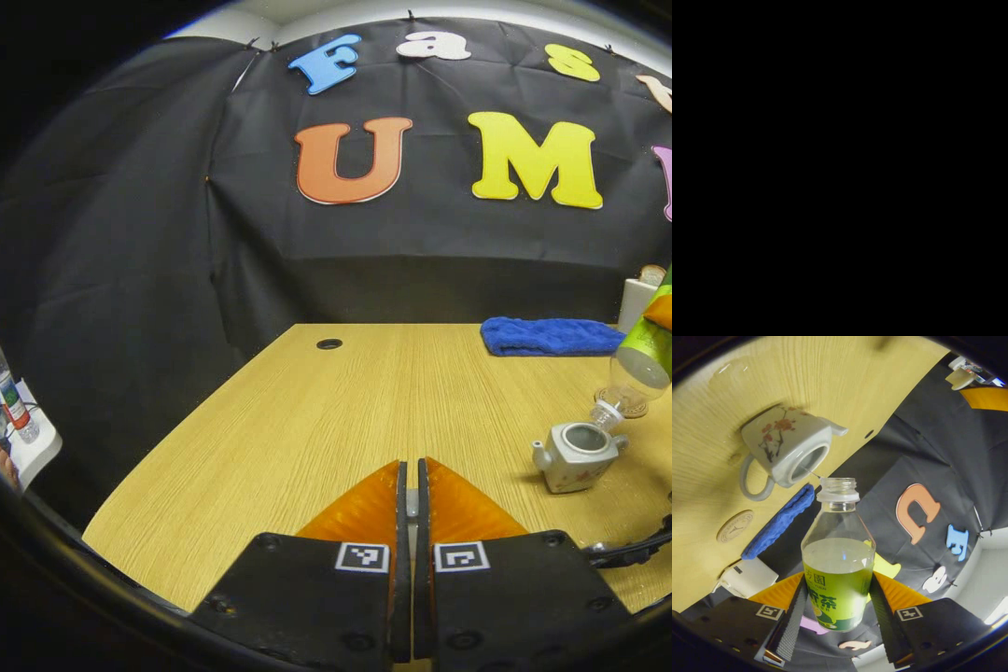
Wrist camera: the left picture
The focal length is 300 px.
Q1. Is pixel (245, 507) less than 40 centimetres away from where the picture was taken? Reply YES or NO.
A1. YES

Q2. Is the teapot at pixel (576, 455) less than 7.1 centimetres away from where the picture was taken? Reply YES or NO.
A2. NO

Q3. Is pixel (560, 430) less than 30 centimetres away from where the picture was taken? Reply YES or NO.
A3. YES

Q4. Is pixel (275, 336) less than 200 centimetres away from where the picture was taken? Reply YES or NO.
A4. YES

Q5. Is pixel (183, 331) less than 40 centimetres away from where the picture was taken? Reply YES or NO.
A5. NO

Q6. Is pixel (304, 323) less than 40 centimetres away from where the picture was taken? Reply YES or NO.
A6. NO

